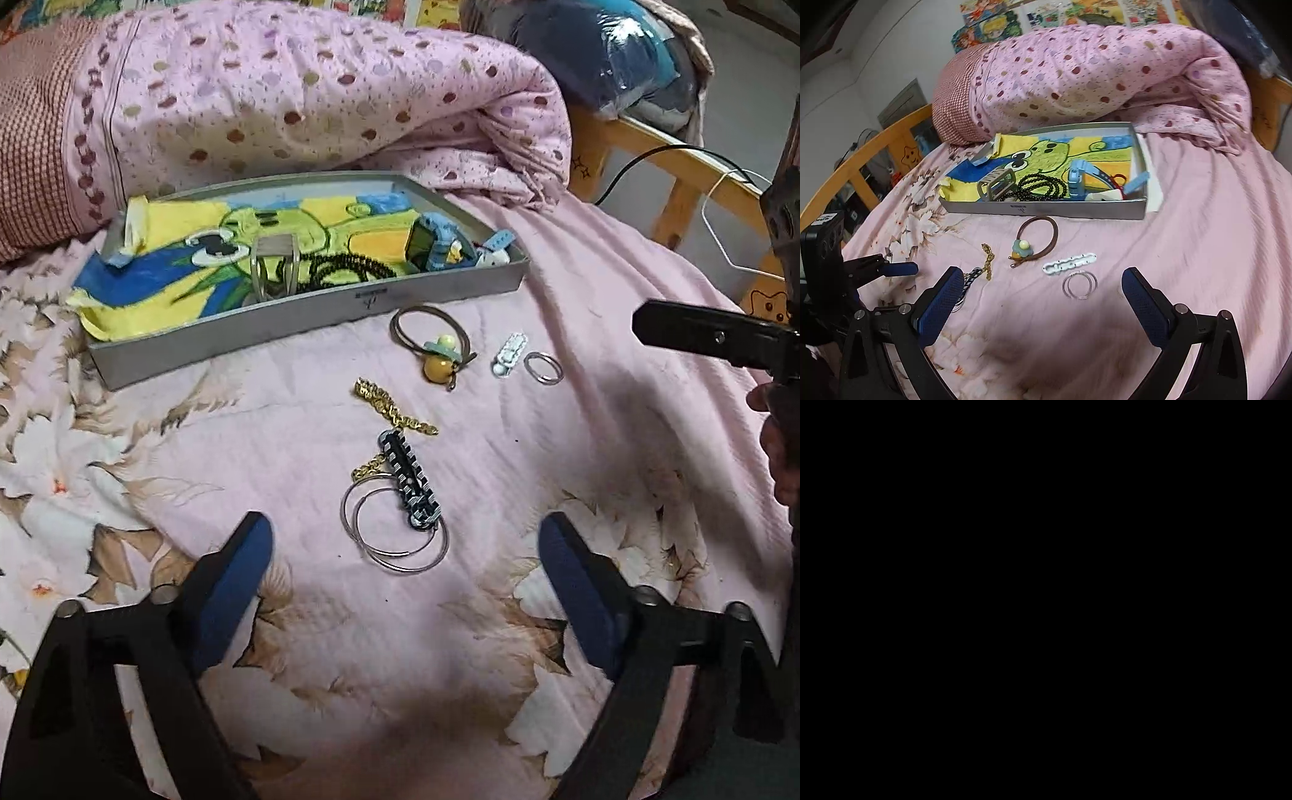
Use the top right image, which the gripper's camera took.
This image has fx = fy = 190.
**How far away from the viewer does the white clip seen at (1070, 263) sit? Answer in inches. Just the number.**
8

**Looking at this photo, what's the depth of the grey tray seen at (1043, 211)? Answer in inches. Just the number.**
10

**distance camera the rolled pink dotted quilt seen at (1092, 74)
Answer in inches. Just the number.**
11

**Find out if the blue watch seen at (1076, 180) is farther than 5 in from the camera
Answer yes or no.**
yes

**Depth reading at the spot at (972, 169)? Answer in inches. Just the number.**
16

